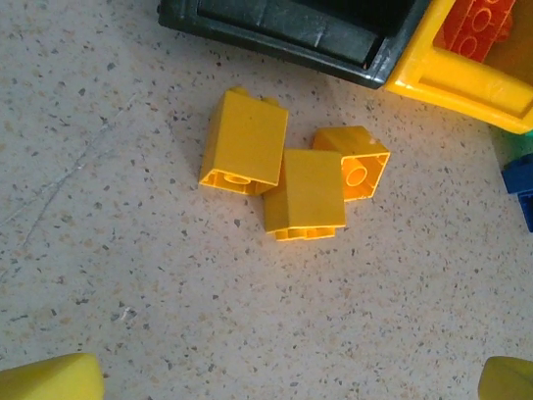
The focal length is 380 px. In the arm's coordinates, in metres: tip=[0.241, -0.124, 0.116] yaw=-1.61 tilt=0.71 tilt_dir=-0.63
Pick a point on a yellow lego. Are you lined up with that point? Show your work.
Yellow lego: pixel (241, 162)
Spot straight below the gripper: (197, 323)
Error right in the image ≈ 0.011 m
Error up in the image ≈ 0.074 m
Image right, in the arm's axes = (cos(yaw), sin(yaw)) = (cos(-1.61), sin(-1.61)) = (-0.039, -0.999)
Image up, in the arm's axes = (-sin(yaw), cos(yaw)) = (0.999, -0.039)
Move = error right × image right + error up × image up = 0.011 × (-0.039, -0.999) + 0.074 × (0.999, -0.039) = (0.073, -0.014) m
New position = tip + move = (0.241, -0.124) + (0.073, -0.014) = (0.314, -0.138) m
Length of the move = √(0.073² + (-0.014)²) = 0.074 m
Lined up (within 0.02 m)? 0.074 ≥ 0.02, so no
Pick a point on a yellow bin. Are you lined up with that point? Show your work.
Yellow bin: pixel (529, 71)
Spot straight below the gripper: (197, 323)
Error right in the image ≈ 0.203 m
Error up in the image ≈ 0.158 m
Image right, in the arm's axes = (cos(yaw), sin(yaw)) = (cos(-1.61), sin(-1.61)) = (-0.039, -0.999)
Image up, in the arm's axes = (-sin(yaw), cos(yaw)) = (0.999, -0.039)
Move = error right × image right + error up × image up = 0.203 × (-0.039, -0.999) + 0.158 × (0.999, -0.039) = (0.150, -0.209) m
New position = tip + move = (0.241, -0.124) + (0.150, -0.209) = (0.391, -0.333) m
Length of the move = √(0.150² + (-0.209)²) = 0.257 m
Lined up (within 0.02 m)? 0.257 ≥ 0.02, so no
